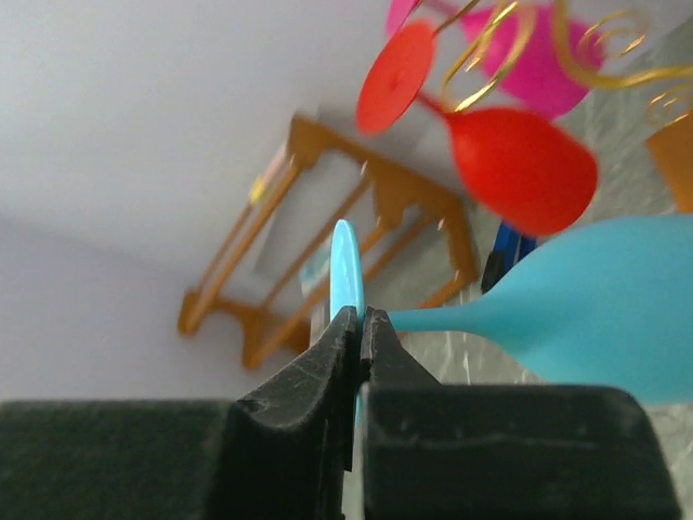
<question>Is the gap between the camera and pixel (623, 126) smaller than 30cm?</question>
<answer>Nope.</answer>
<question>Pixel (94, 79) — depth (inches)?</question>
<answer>Roughly 26.1in.</answer>
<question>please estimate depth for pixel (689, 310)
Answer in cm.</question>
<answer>Depth: 15.4cm.</answer>
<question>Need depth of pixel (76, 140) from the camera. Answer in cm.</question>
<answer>75.5cm or so.</answer>
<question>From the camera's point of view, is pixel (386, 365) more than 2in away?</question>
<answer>Yep.</answer>
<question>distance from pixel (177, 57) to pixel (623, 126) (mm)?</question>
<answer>566mm</answer>
